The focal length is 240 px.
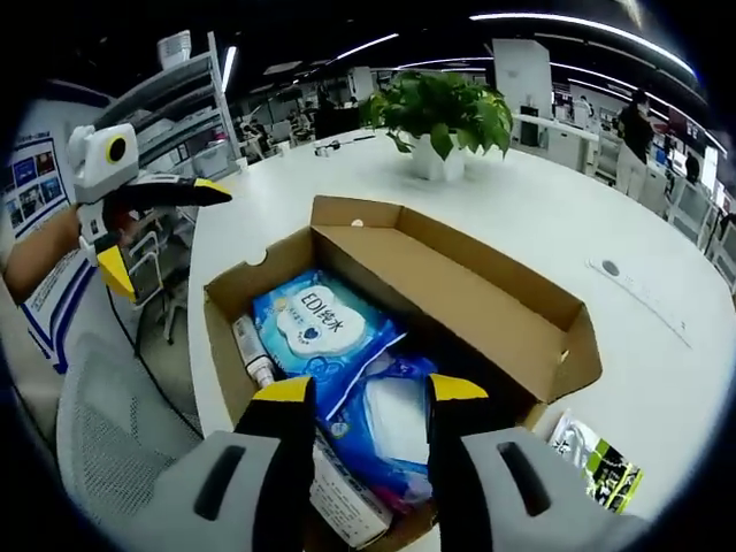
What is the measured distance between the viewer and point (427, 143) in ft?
1.629

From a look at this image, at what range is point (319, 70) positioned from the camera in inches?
180.16

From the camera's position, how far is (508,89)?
3.385 m

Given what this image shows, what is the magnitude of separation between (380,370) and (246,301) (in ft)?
0.625

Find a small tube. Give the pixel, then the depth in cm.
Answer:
(253, 350), 22.8 cm

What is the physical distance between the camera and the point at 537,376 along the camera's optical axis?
0.119 metres

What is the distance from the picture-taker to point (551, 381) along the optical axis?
11.5 centimetres

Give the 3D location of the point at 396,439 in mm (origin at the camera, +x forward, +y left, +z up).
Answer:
(128, -17, -108)

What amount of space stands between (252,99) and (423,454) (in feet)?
23.031

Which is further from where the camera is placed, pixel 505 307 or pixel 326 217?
pixel 326 217

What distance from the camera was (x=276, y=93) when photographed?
4.686 metres

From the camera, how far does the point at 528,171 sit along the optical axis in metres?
0.585

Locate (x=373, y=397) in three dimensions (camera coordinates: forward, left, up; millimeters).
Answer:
(161, -3, -92)

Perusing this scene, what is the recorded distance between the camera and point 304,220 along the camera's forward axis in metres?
0.511

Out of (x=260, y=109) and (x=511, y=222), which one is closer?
(x=511, y=222)

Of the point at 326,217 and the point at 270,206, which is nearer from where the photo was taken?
the point at 326,217

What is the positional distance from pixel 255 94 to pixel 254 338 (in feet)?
22.551

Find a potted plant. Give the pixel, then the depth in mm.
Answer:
(443, 114), 414 mm

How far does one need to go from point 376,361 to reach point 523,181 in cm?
62.8

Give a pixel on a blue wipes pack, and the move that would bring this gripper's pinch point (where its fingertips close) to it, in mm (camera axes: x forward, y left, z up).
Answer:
(316,327), offset (97, 61, 2)
